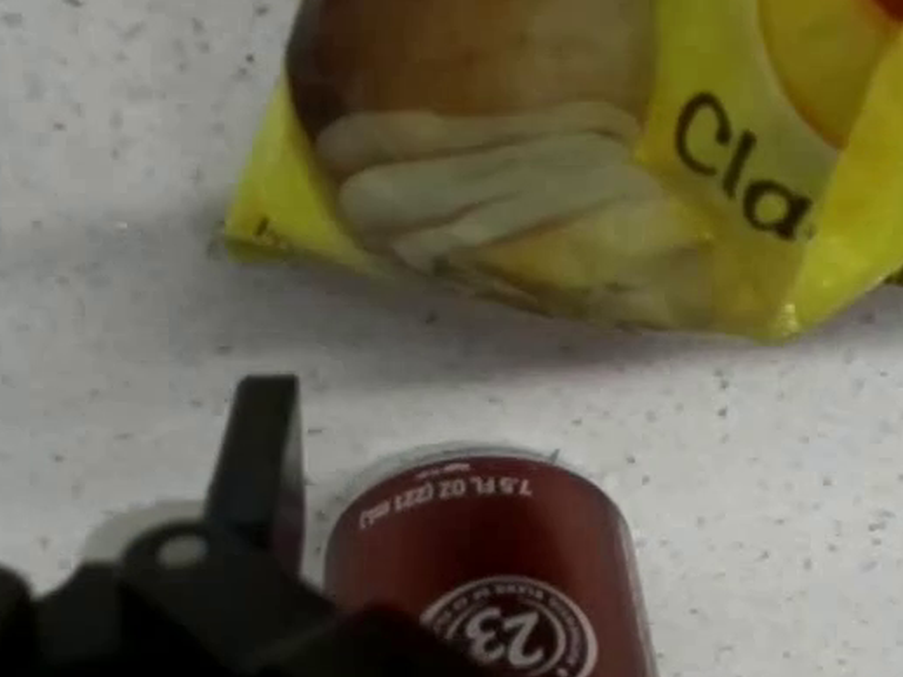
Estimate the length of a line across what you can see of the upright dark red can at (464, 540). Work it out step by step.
True size ≈ 5.4 cm
Opposite edges: (361, 491), (648, 629)
Size in the image = √((648 - 361)² + (629 - 491)²) = 318 px
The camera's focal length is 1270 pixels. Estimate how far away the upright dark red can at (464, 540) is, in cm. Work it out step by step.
Depth = focal length × true size / size in the image = 1270 × 5.4 / 318 = 21.6 cm
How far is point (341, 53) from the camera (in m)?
0.138
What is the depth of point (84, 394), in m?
0.214
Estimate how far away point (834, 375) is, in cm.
21.5
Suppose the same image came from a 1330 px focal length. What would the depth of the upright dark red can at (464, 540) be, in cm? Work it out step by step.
Depth = focal length × true size / size in the image = 1330 × 5.4 / 318 = 22.6 cm
